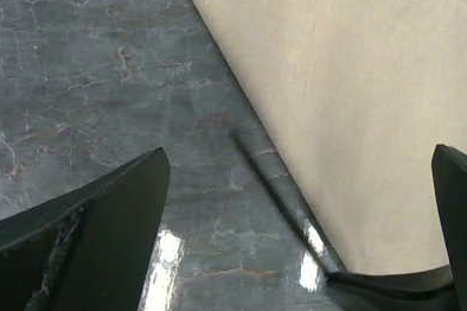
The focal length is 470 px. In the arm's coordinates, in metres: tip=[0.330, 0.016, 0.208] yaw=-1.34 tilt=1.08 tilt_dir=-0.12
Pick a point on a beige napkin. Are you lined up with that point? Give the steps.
Beige napkin: pixel (366, 62)
Spot straight below the gripper: (145, 151)
Error right in the image ≈ 0.195 m
Error up in the image ≈ 0.078 m
Image right, in the arm's axes = (cos(yaw), sin(yaw)) = (cos(-1.34), sin(-1.34)) = (0.229, -0.973)
Image up, in the arm's axes = (-sin(yaw), cos(yaw)) = (0.973, 0.229)
Move = error right × image right + error up × image up = 0.195 × (0.229, -0.973) + 0.078 × (0.973, 0.229) = (0.121, -0.172) m
Target = tip + move = (0.330, 0.016) + (0.121, -0.172) = (0.451, -0.156) m
Length of the move = √(0.121² + (-0.172)²) = 0.210 m
Lined up (within 0.02 m)? 0.210 ≥ 0.02, so no
